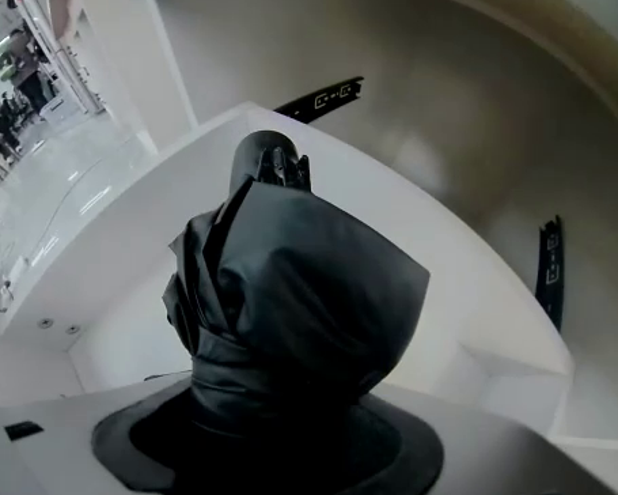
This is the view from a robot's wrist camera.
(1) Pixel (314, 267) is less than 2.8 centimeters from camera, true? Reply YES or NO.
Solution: NO
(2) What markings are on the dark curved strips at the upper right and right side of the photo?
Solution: They have small pale outlined shapes and dots on them.
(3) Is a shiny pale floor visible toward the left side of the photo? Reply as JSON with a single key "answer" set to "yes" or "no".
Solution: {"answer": "yes"}
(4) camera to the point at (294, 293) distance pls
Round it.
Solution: 6 centimeters
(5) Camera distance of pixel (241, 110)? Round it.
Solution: 15 centimeters
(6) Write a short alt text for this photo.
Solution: Wrist camera view over a white open compartment
